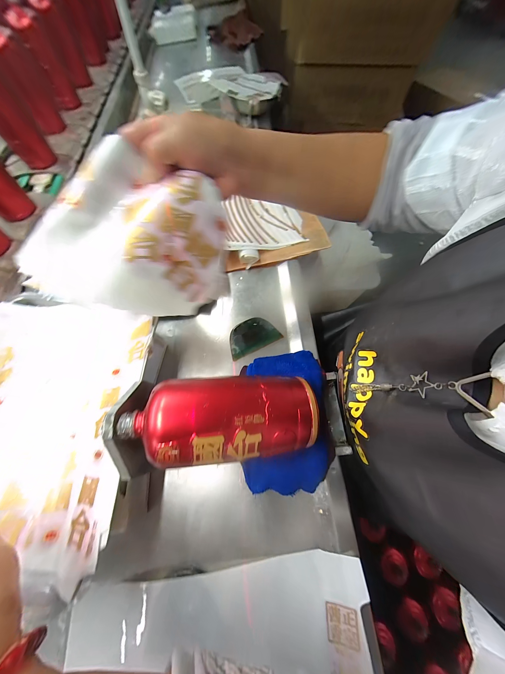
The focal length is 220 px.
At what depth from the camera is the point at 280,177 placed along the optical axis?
0.792ft

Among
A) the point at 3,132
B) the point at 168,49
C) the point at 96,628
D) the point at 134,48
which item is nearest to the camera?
the point at 96,628

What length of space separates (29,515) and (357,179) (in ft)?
1.760

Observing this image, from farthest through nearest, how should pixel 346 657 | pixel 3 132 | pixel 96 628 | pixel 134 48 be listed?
pixel 134 48 → pixel 3 132 → pixel 96 628 → pixel 346 657

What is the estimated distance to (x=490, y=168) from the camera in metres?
0.163

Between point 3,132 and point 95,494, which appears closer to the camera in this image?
point 95,494

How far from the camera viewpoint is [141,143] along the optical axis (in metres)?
0.201

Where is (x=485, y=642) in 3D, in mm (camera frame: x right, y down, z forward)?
(149, 195, 139)

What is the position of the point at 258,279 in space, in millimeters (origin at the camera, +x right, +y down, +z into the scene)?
(11, -113, 426)

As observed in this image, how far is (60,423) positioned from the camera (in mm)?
278

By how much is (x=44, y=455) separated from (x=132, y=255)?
0.272 m

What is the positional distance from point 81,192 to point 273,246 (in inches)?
12.54

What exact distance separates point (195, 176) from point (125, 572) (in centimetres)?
43.9

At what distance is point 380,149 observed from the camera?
0.255 meters

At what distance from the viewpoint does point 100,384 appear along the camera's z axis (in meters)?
0.289

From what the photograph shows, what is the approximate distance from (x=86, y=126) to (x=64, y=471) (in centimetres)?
90.3

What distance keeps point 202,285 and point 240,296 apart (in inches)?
6.53

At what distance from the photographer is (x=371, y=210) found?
0.277m

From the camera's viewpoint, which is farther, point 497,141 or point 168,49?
point 168,49

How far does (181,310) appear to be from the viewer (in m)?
0.243

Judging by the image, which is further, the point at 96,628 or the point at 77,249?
the point at 96,628

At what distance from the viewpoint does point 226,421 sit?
0.191 metres

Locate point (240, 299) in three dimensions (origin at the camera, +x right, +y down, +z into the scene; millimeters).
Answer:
(-22, -70, 404)
